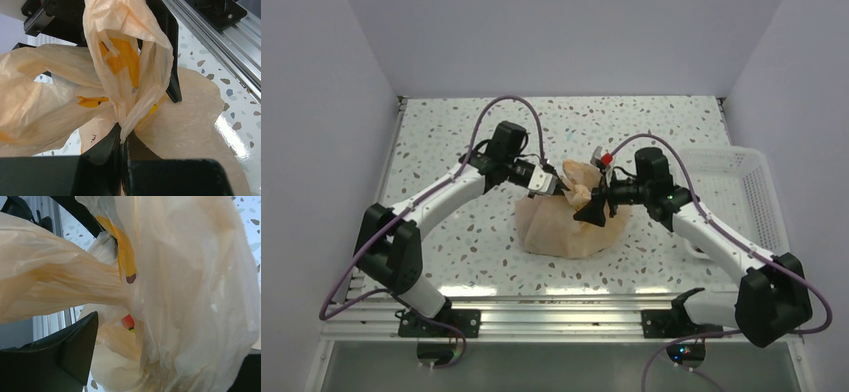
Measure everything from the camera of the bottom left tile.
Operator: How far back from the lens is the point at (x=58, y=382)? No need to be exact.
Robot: It's roughly 3 inches from the lens.
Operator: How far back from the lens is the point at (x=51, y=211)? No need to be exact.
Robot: It's roughly 20 inches from the lens.
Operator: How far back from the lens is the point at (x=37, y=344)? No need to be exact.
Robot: It's roughly 3 inches from the lens.
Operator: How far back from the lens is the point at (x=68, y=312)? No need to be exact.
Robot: It's roughly 15 inches from the lens.
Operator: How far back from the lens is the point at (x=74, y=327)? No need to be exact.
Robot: It's roughly 4 inches from the lens.
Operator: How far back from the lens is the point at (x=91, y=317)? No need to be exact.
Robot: It's roughly 5 inches from the lens.
